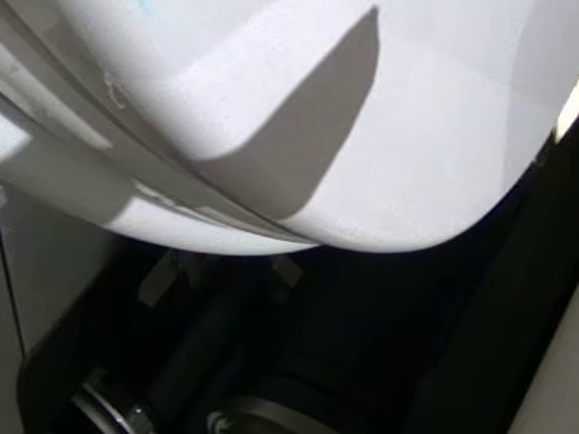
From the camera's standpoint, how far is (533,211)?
15.69 inches

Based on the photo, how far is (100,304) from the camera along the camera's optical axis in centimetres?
44.2

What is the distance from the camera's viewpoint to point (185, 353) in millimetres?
549

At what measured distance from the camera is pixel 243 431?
0.421 m

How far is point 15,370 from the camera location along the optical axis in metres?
0.400

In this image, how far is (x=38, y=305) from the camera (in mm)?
398

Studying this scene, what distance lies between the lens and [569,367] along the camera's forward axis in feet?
1.126

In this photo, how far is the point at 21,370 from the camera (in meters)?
0.404

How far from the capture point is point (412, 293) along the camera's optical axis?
1.394 feet

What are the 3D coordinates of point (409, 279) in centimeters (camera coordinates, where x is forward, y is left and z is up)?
(42.6, -5.1, -2.6)

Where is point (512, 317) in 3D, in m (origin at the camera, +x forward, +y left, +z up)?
(0.368, -0.082, -0.037)
